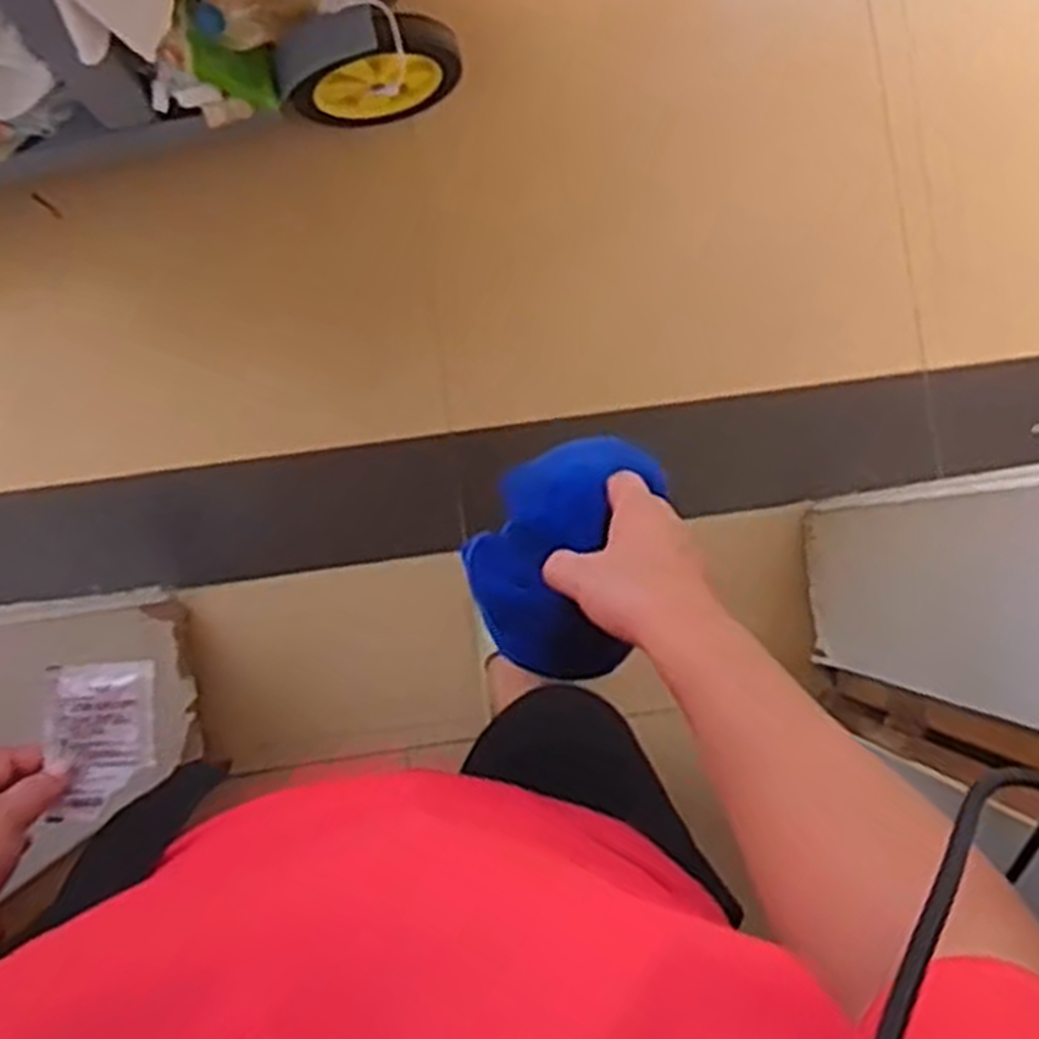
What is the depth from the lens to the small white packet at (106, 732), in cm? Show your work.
Edges: (91, 663), (91, 820)
Physical size parallel to the image plane ≈ 8.8 cm
Size in the image = 820 - 663 = 157 px
Focal length ≈ 1110 px
Distance = focal length * physical size / size in the image = 1110 * 8.8 / 157 = 62.2 cm
